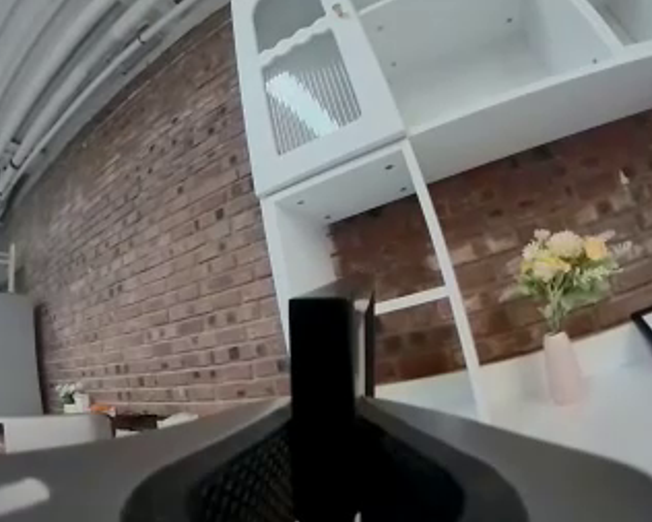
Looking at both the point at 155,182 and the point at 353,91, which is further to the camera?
the point at 155,182

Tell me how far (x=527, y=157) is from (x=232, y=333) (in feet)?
3.127

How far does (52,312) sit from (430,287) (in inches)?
80.88

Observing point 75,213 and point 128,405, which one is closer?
point 128,405

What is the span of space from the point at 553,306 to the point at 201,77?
1442 millimetres

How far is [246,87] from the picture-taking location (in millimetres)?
615

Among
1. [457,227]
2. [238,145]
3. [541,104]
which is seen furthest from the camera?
[238,145]

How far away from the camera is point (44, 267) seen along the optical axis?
5.372 ft

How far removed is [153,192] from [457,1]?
1229 mm

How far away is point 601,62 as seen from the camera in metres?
0.338

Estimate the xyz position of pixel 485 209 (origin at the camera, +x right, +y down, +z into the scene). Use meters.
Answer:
(0.376, -0.119, 0.679)

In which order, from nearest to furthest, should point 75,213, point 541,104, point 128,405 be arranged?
point 541,104, point 128,405, point 75,213

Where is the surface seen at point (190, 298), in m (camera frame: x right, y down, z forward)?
(-0.465, 0.131, 1.031)

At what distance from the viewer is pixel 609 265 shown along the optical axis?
0.389 metres

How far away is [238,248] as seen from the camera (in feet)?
3.169

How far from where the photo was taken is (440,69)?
0.670 metres

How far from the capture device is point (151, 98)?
4.269 feet

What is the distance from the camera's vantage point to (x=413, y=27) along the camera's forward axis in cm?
57.2

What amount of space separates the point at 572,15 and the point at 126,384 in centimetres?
177.8

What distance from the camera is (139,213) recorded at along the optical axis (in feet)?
3.972

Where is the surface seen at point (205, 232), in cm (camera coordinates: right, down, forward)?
(-41.5, -9.7, 103.3)

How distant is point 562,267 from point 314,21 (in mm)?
679

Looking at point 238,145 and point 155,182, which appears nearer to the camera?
point 238,145
